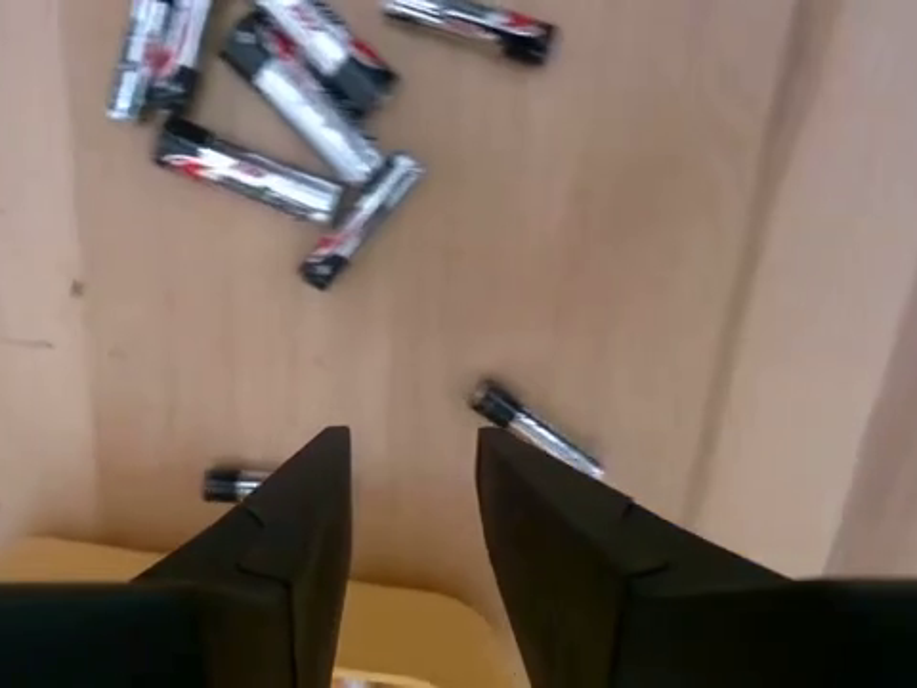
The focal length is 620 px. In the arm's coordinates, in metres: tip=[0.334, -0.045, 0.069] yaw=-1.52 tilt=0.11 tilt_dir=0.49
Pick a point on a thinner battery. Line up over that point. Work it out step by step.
Thinner battery: pixel (258, 54)
Where the gripper would land: (416, 355)
Gap right in the image ~ -0.041 m
Gap up in the image ~ 0.079 m
Image right, in the arm's axes = (cos(yaw), sin(yaw)) = (cos(-1.52), sin(-1.52)) = (0.051, -0.999)
Image up, in the arm's axes = (-sin(yaw), cos(yaw)) = (0.999, 0.051)
Move = gap right * image right + gap up * image up = -0.041 * (0.051, -0.999) + 0.079 * (0.999, 0.051) = (0.077, 0.045) m
Goal = tip + move = (0.334, -0.045) + (0.077, 0.045) = (0.411, 0.000) m
Distance to move = sqrt(0.077**2 + 0.045**2) = 0.089 m
Lined up before moving (within 0.02 m)? 0.089 >= 0.02, so no
